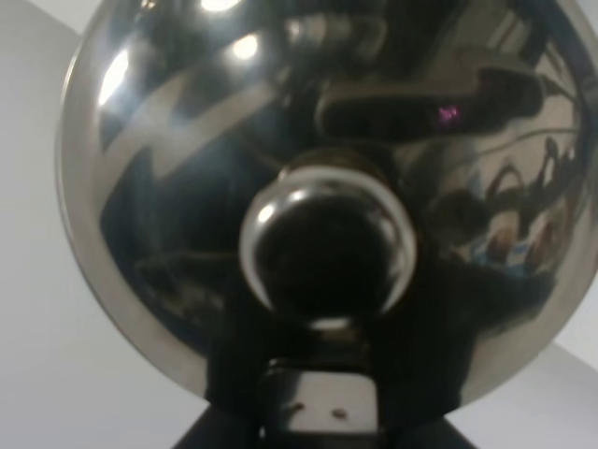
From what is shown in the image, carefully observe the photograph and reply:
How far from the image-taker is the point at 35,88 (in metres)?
0.425

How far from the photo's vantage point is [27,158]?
1.382ft

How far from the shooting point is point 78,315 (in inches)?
16.46

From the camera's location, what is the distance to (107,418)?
1.308ft

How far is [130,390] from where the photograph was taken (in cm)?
41.2

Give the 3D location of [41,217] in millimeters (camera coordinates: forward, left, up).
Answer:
(417, 191, 8)

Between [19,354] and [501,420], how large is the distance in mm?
364

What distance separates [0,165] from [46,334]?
0.417 feet

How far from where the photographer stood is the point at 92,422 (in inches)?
15.56

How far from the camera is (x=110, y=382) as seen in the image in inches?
16.13

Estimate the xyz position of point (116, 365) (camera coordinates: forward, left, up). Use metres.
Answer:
(0.414, 0.136, -0.099)

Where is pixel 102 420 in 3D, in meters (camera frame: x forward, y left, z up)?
(0.398, 0.140, -0.133)

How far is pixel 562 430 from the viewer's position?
45.7cm

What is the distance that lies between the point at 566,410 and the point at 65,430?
0.383 m

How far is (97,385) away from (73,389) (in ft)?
0.052

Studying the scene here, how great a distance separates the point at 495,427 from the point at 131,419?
0.907 feet

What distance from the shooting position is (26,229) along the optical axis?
413 mm

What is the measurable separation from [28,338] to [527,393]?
383 mm
